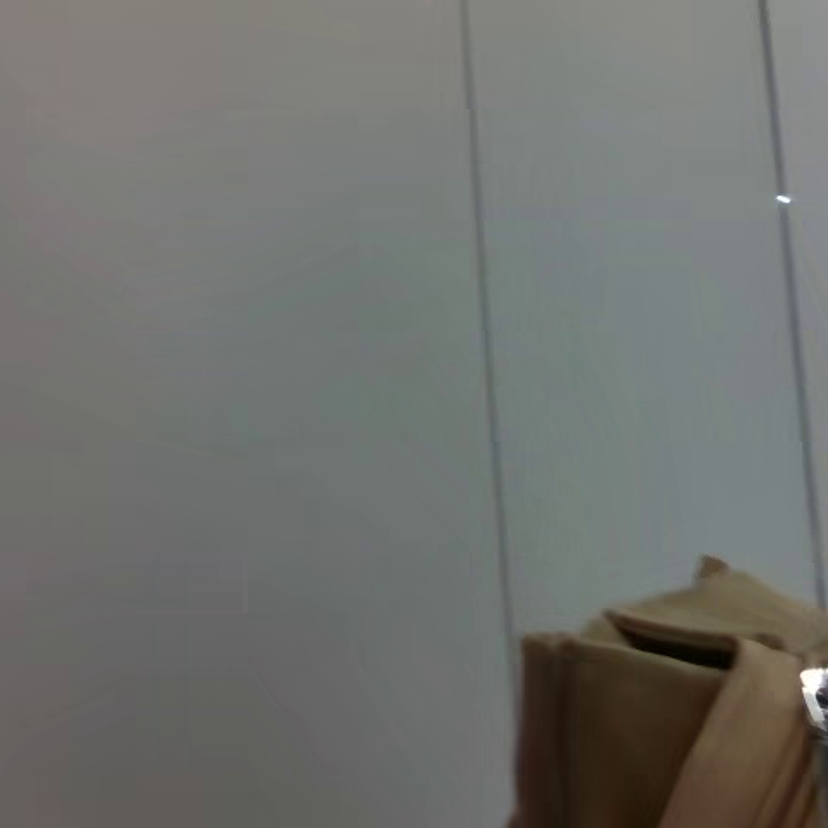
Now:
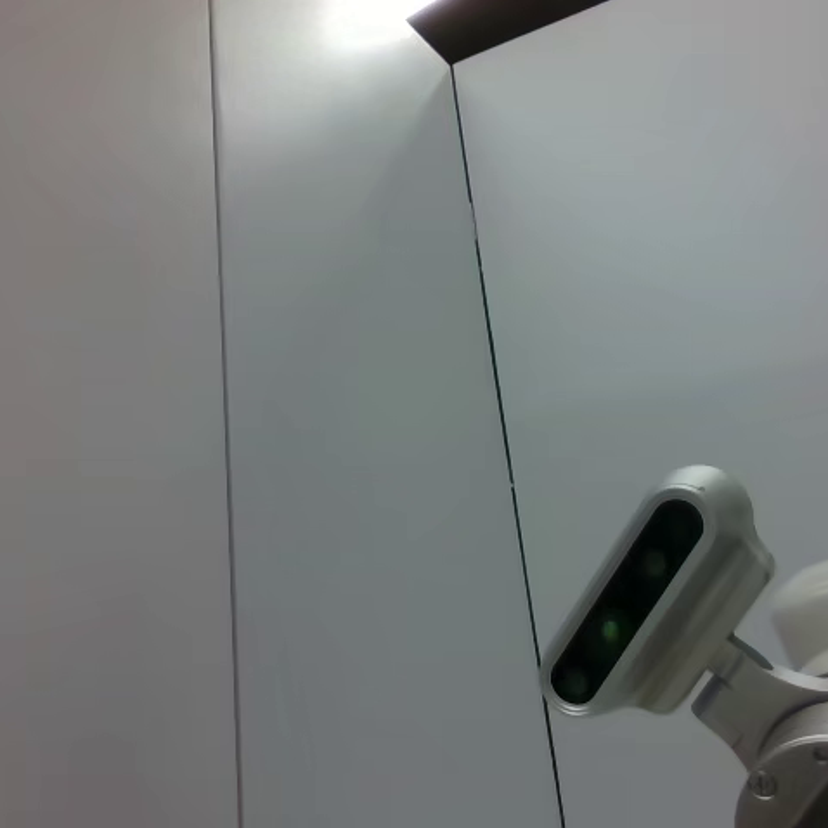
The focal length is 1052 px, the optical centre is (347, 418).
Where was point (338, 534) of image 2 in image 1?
[579, 120]
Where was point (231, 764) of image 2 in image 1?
[475, 332]
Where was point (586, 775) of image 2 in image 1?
[826, 371]
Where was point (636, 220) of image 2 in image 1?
out of view
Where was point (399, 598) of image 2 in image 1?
[640, 189]
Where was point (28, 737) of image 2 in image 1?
[296, 289]
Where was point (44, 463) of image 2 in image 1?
[290, 32]
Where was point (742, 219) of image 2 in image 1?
out of view
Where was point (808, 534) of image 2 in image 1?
out of view
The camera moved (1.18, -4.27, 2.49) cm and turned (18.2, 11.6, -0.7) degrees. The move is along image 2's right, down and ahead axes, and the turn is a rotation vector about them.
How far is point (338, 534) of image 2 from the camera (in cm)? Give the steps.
In image 1: (579, 120)
Lens distortion: small
With the camera's turn undone = (579, 120) rotated by (-18.2, -11.6, 0.7) degrees = (358, 467)
Disparity in y = 467 - 534 = -67 px
Pixels from centre = 467 - 418 = 49 px
Depth = (focal length * move down - pixels from centre * move ahead) / disparity = (1052 * (-4.27) - 49 * 2.49) / (-67) = (-4492.04 - 122.01) / (-67) = -4614.05 / (-67) = 68.9 cm
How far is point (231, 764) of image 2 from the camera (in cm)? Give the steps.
In image 1: (475, 332)
Lens distortion: small
With the camera's turn undone = (475, 332) rotated by (-18.2, -11.6, 0.7) degrees = (259, 672)
Disparity in y = 672 - 764 = -92 px
Pixels from centre = 672 - 418 = 254 px
Depth = (focal length * move down - pixels from centre * move ahead) / disparity = (1052 * (-4.27) - 254 * 2.49) / (-92) = (-4492.04 - 632.46) / (-92) = -5124.5 / (-92) = 55.7 cm
